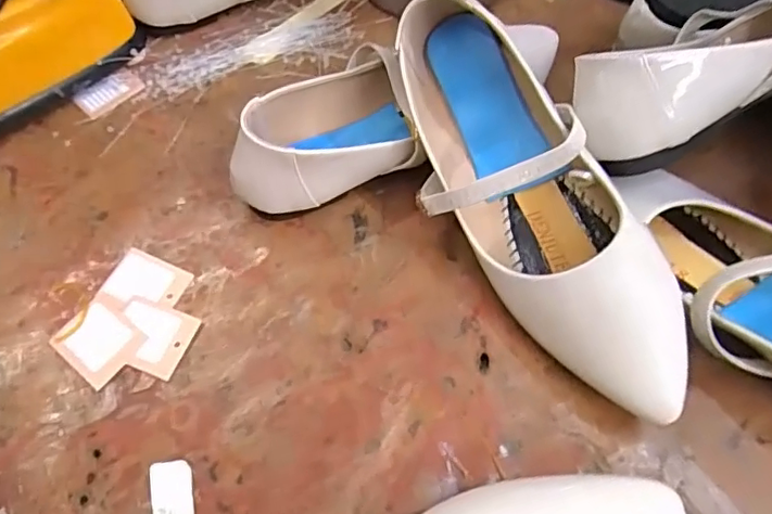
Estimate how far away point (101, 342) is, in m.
0.36
